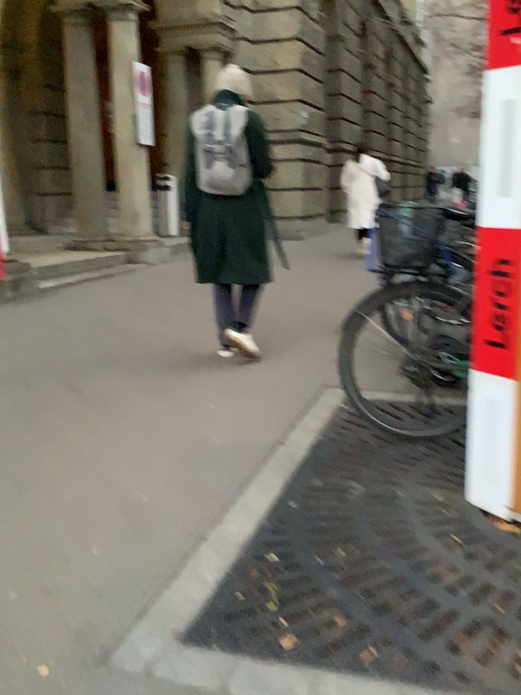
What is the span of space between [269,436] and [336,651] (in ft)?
4.93

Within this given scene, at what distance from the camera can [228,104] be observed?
4.22 metres

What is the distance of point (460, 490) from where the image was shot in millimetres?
2689

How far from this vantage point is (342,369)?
317 centimetres

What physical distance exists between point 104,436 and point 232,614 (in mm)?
1486

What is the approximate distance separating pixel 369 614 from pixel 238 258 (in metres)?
2.71

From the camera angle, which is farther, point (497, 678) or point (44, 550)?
point (44, 550)

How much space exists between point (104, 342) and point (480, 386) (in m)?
3.06

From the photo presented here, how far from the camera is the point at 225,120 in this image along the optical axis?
4.12m

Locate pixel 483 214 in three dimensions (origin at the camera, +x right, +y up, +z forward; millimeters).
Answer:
(747, 443, 2351)

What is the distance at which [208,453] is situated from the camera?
3074mm

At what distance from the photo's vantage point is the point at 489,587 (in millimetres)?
2103

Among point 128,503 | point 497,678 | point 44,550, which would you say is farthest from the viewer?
point 128,503

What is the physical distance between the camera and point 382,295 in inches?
125

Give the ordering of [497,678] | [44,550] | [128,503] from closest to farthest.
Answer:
[497,678] < [44,550] < [128,503]

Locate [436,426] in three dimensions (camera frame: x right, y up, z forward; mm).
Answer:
(835, -373, 3373)

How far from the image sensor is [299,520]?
2.50 meters

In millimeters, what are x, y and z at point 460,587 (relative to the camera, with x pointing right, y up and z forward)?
(584, -700, 2101)

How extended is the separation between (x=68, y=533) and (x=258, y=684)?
0.96 metres

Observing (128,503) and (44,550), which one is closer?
(44,550)

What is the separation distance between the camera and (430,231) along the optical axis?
3004 mm

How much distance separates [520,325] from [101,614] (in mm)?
1543
